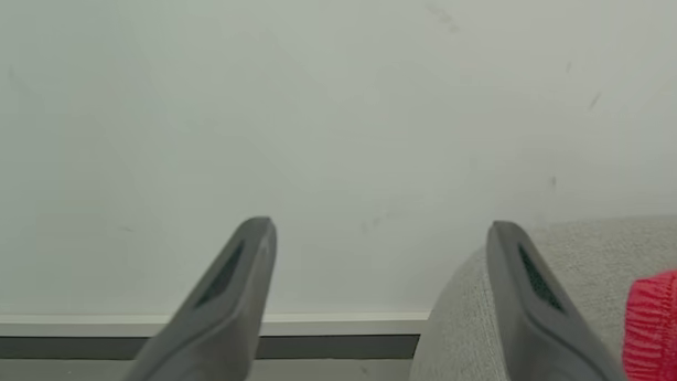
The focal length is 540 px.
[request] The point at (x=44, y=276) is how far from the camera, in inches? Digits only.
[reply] 26.7
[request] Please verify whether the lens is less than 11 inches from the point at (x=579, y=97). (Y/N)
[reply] N.
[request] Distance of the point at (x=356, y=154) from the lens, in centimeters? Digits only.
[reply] 57.9
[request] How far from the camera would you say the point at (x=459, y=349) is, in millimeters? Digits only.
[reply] 299
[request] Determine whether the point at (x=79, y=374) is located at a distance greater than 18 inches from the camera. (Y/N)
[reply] Y.
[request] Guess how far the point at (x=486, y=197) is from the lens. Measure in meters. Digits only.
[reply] 0.592
